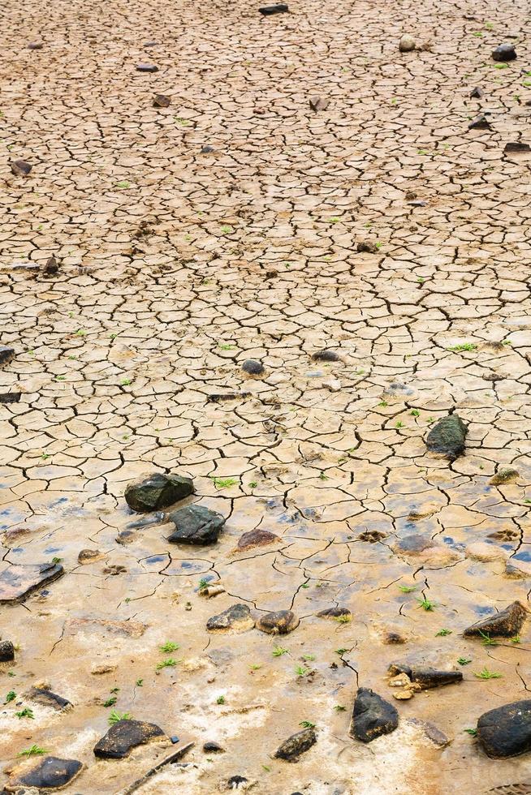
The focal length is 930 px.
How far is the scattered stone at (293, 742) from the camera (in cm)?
265.6
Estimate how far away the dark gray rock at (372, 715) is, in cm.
271.5
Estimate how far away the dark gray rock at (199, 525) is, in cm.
390.2
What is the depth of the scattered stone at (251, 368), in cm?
528.9
